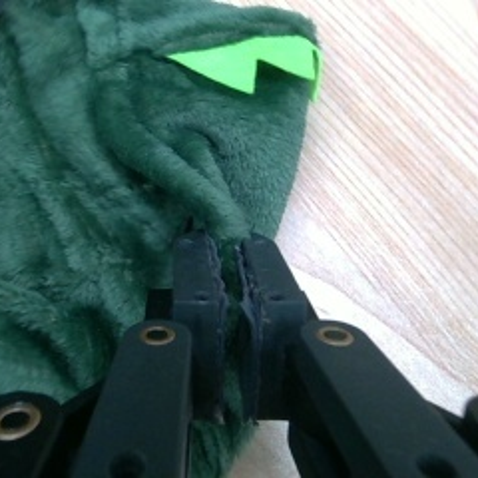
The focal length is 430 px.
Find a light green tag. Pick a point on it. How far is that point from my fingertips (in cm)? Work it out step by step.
Where the fingertips would meet: at (218, 263), depth ≈ 11.2 cm
Light green tag: at (224, 64), depth ≈ 9.9 cm
Forward = object depth - fingertip depth = 9.9 - 11.2 = -1.3 cm
Right of the fingertips ≈ 0.0 cm
Down from the fingertips ≈ -4.6 cm
Total distance = sqrt(forward^2 + right^2 + down^2) = sqrt((-1.3)^2 + 0.0^2 + (-4.6)^2) = 4.8 cm
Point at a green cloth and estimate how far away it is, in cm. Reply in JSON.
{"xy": [72, 144], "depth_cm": 10.3}
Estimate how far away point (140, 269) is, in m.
0.096
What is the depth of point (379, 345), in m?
0.120
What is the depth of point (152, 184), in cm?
9.9
